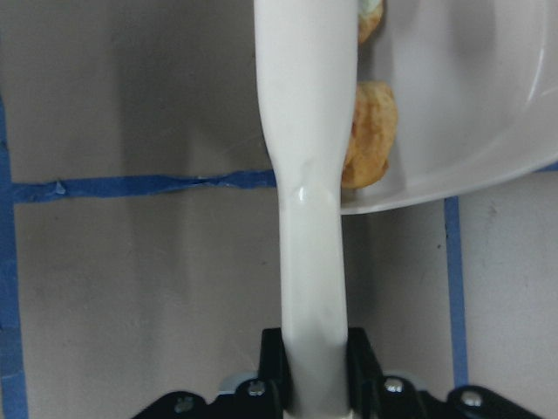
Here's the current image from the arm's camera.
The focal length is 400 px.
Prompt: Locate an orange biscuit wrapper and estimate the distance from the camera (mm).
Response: not in the image

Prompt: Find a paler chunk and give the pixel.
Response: (372, 16)

